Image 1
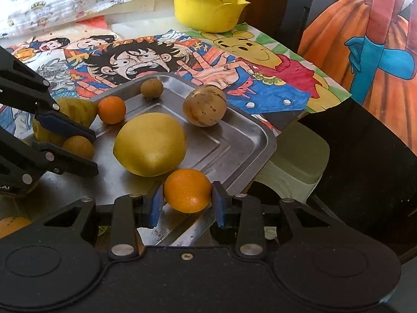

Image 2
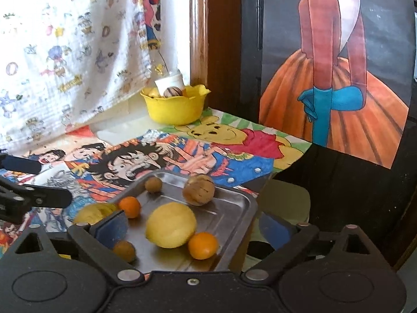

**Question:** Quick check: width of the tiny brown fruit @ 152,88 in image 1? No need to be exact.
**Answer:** 0.03 metres

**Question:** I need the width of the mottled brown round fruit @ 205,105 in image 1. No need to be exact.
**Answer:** 0.05 metres

